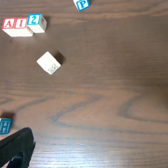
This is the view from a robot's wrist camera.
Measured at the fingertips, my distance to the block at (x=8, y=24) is 36.9 centimetres.
